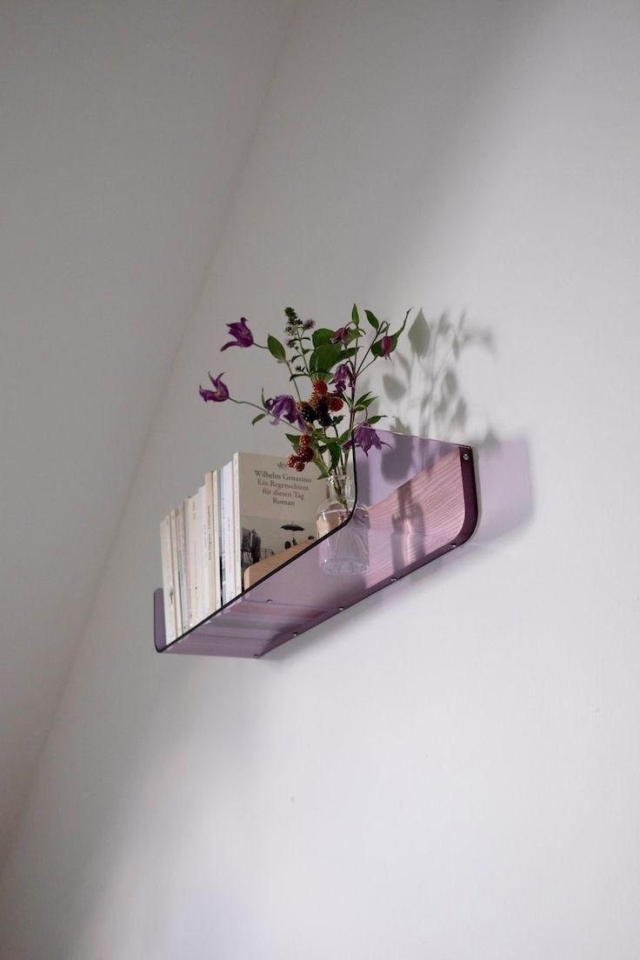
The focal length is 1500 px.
(1) Tell me how far it is between the clear glass bottle located at (345, 537) and the stack of book located at (233, 534).
Solution: 0.24 m
(2) From this vantage point, how far off is the flower bouquet?
Solution: 1.84 m
(3) For the log: distance between the purple shelf located at (396, 534) and the paperback book cover located at (271, 508)?
Solution: 0.24 m
(4) Need depth of the paperback book cover located at (271, 508) from the camera.
Solution: 1.95 m
(5) The clear glass bottle closer than 1 m to the lens? Write 1 for yes and 0 for no.
Solution: 0
(6) the depth at the stack of book?
Solution: 1.95 m
(7) How much is the distance from the point at (311, 210) to the flower bouquet located at (323, 406)?
Solution: 0.55 m
